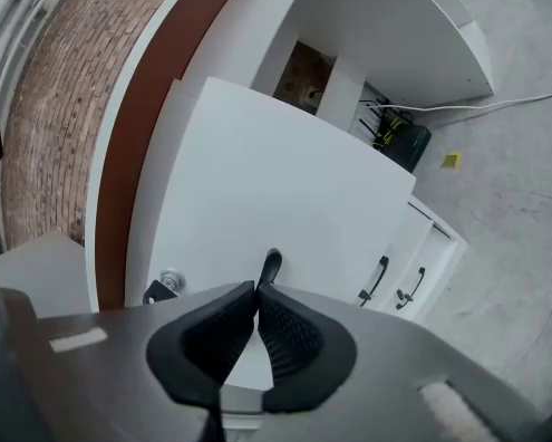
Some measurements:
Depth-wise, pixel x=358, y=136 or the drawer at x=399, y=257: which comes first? the drawer at x=399, y=257
